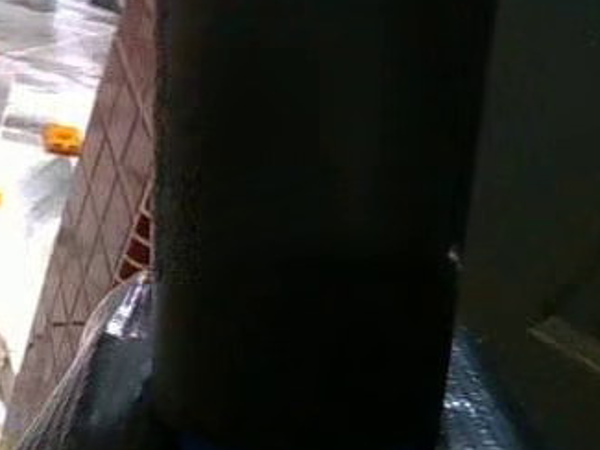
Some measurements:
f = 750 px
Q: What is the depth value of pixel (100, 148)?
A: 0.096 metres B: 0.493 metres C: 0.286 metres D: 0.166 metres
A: B
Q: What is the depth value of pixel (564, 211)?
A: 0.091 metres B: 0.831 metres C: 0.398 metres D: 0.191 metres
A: C
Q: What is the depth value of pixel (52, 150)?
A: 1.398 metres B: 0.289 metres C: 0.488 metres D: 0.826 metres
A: A
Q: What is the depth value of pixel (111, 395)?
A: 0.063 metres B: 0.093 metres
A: A
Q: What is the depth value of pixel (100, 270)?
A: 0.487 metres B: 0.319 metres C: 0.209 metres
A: A
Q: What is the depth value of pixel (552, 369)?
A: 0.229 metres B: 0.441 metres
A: B
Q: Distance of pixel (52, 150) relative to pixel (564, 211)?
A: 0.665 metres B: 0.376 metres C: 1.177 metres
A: C
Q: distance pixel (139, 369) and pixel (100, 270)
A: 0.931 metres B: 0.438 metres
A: B
